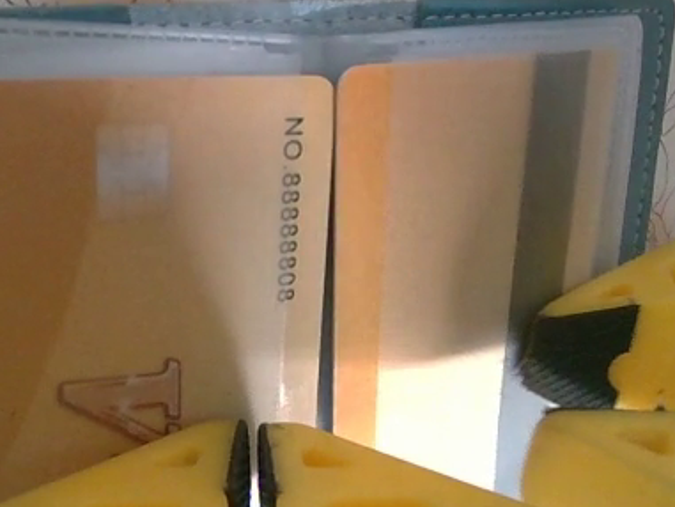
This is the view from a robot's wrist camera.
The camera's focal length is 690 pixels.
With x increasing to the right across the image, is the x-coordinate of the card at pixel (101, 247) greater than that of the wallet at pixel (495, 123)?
no
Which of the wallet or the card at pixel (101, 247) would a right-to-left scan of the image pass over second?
the card
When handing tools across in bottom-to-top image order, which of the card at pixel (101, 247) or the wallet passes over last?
the wallet
